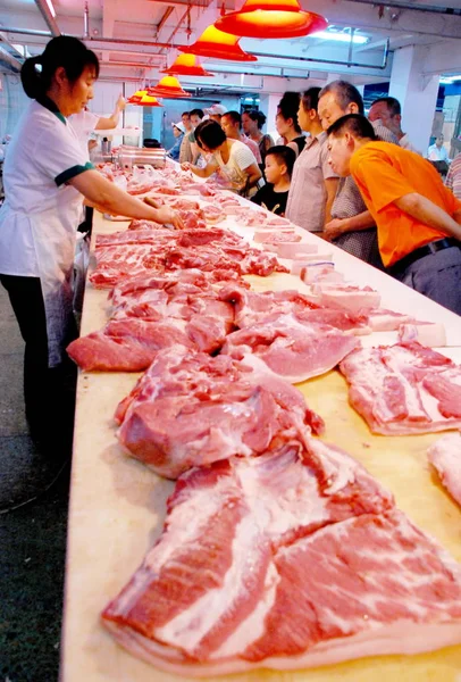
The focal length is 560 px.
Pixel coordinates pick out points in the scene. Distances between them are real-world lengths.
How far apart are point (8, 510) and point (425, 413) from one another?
217 cm

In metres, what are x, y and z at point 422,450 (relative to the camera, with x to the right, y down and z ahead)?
(0.51, 0.29, 1.48)

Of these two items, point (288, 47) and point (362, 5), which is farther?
point (288, 47)

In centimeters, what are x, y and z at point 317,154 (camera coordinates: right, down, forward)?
(71, -153, 461)

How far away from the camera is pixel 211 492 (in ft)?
3.92

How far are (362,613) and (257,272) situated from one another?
87.6 inches

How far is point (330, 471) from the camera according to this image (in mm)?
1245

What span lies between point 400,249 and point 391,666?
2.73 meters

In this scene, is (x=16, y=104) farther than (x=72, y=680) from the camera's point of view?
Yes

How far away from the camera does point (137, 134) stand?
10.8 m

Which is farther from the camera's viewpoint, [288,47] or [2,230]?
[288,47]

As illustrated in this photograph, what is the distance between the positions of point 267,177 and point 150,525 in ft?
17.1

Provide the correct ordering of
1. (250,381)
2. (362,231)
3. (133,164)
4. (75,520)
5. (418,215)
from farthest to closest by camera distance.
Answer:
(133,164), (362,231), (418,215), (250,381), (75,520)

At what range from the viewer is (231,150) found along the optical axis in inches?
274

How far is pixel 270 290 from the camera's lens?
277 centimetres

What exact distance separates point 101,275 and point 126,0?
10.0 meters

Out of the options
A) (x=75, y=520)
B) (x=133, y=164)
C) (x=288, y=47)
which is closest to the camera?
(x=75, y=520)

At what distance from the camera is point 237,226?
171 inches

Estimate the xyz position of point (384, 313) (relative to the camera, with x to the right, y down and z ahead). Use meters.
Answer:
(0.64, -0.12, 2.36)

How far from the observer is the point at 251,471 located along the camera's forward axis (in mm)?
1266

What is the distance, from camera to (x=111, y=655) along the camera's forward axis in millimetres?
901

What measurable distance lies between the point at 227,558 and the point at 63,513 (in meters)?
2.06

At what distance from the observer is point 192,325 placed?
6.75ft
